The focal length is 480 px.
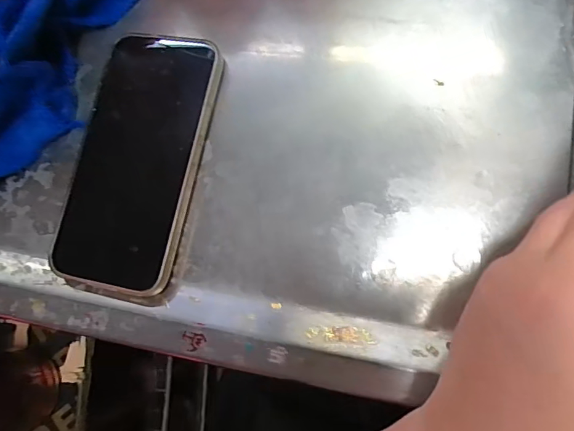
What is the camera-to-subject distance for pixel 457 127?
10.41 inches

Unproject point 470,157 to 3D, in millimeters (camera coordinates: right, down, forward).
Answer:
(100, -32, 261)

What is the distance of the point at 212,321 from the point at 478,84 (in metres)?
0.199

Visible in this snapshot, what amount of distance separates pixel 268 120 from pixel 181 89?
0.183ft

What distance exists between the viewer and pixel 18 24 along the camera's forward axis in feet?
0.933

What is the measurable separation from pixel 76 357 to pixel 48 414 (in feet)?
0.173

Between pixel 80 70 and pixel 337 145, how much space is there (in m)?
0.179

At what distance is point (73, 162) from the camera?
0.994 ft

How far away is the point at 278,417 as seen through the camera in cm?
36.0

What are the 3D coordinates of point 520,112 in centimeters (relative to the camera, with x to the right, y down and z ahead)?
(12.7, -5.6, 25.9)

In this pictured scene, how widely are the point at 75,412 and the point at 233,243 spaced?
0.274 m

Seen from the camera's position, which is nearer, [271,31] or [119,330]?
[119,330]

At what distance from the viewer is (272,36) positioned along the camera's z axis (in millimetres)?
300

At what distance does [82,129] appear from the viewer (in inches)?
12.07

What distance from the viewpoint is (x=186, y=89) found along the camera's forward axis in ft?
0.941

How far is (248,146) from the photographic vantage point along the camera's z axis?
287 millimetres

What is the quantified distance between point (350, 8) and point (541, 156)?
0.142 metres

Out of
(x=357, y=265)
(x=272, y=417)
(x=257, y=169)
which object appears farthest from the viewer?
(x=272, y=417)

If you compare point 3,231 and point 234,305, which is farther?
point 3,231

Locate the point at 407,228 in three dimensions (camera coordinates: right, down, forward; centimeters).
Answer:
(6.5, 0.7, 25.6)

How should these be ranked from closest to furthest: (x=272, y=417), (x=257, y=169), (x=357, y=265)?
(x=357, y=265)
(x=257, y=169)
(x=272, y=417)

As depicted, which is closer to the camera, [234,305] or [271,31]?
[234,305]

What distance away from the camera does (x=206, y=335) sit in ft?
0.858
